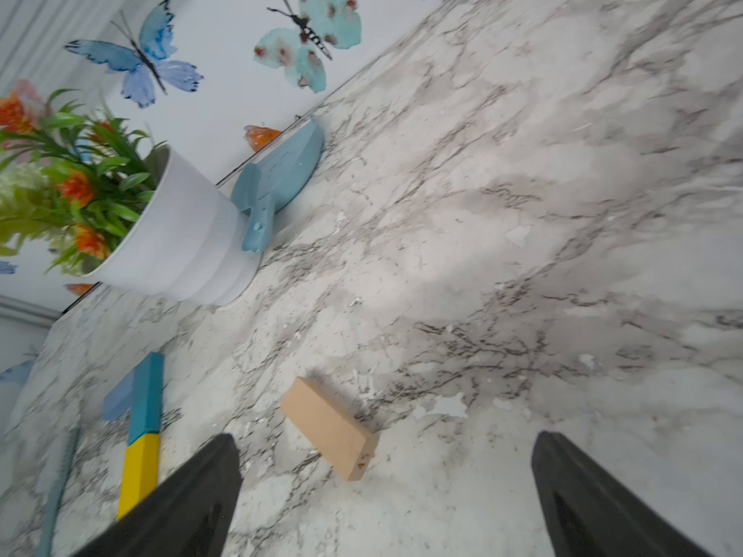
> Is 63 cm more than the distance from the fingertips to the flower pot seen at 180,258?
yes
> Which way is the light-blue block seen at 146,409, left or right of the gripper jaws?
left
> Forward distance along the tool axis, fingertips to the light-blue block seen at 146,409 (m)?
0.163 m
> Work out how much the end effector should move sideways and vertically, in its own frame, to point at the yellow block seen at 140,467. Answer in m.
0.220 m left; 0.185 m down
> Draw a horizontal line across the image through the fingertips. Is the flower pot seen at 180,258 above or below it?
above
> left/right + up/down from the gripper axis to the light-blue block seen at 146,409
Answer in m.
0.240 m left; 0.167 m down
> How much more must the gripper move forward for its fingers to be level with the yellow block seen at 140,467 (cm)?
11.8 cm
